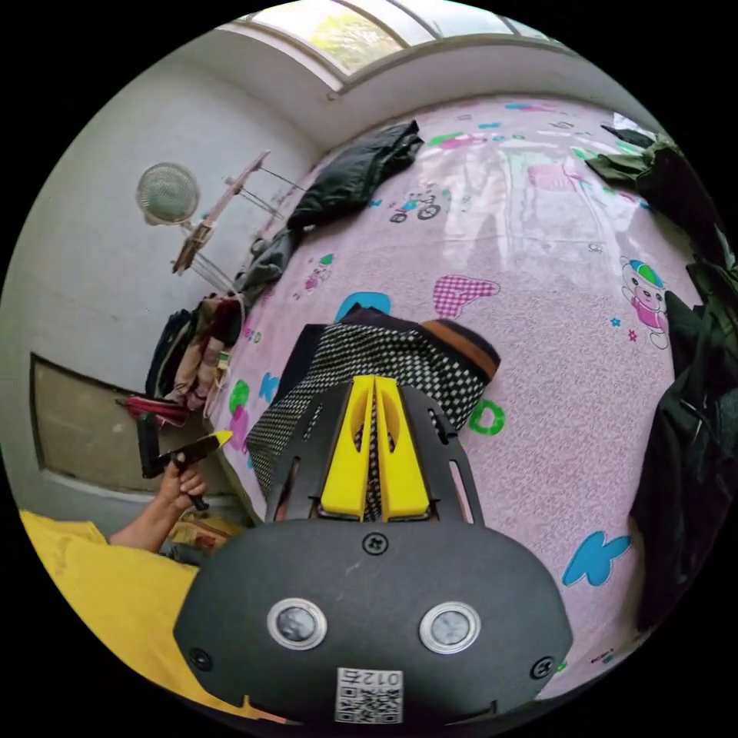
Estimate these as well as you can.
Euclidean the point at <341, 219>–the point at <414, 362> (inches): 26.7
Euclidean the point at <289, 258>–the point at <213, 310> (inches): 17.7
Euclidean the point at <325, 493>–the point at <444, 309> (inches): 13.0
